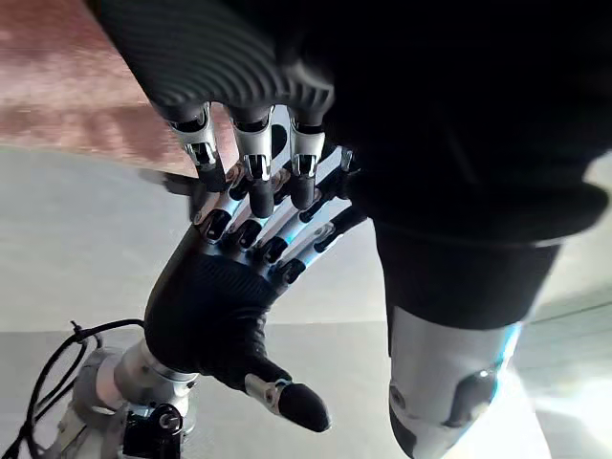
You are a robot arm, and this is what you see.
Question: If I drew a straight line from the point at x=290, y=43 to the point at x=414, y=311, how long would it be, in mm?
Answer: Roughly 66 mm.

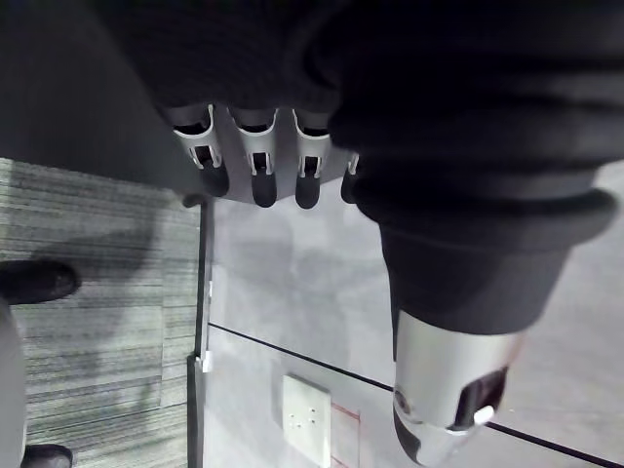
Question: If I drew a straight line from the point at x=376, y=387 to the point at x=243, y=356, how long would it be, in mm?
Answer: Roughly 294 mm.

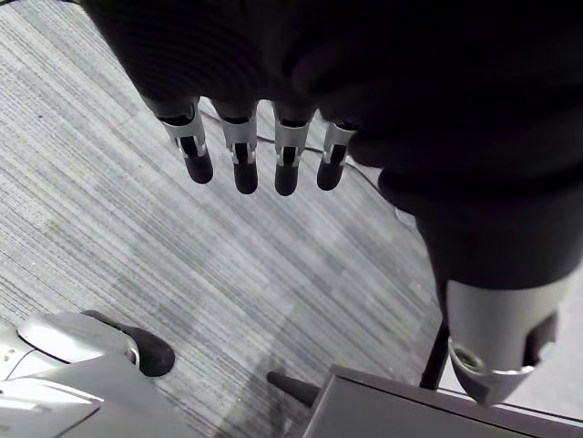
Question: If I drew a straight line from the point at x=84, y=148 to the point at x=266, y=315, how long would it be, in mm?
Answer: Roughly 515 mm.

